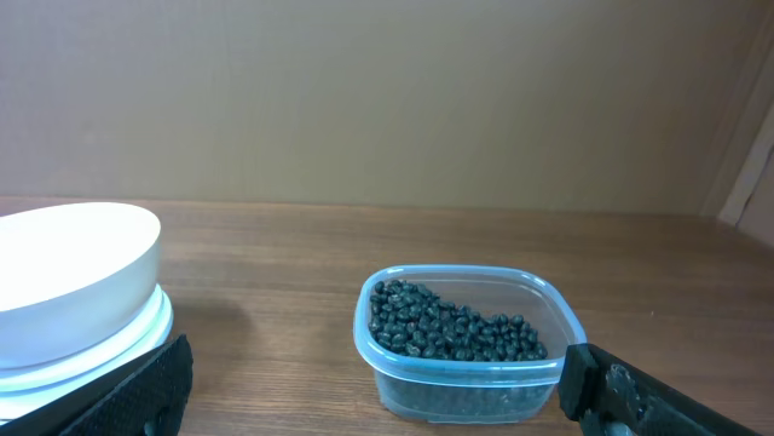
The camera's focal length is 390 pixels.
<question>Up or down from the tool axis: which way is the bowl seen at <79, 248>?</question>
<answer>Shift down.</answer>
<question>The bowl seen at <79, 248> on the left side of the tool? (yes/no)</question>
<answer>Yes</answer>
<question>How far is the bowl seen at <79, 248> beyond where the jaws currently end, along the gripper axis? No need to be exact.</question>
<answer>I'd say 25 cm.</answer>
